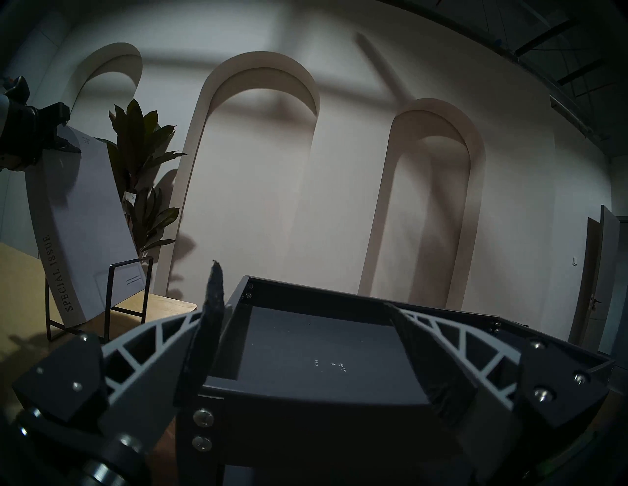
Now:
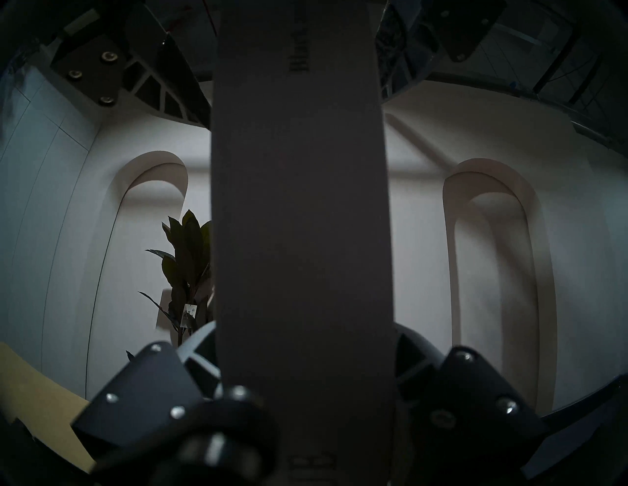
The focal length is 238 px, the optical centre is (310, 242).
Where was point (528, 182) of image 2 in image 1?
[480, 135]
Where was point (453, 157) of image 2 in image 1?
[412, 92]
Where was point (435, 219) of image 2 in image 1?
[377, 148]
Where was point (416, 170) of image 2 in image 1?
[370, 94]
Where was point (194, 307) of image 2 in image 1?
[134, 195]
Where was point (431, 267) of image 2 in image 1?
[361, 192]
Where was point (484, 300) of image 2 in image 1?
[406, 233]
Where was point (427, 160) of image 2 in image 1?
[385, 87]
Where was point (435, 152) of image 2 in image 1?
[396, 83]
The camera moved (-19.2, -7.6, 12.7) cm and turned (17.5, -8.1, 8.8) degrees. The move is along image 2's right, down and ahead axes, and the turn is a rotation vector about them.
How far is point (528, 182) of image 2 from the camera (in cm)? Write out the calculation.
In image 1: (480, 135)
Lens distortion: too large to triangulate
Estimated depth ≈ 151.7 cm
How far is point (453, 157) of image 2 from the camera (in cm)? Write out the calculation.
In image 1: (412, 92)
Lens distortion: too large to triangulate
Estimated depth ≈ 161.3 cm
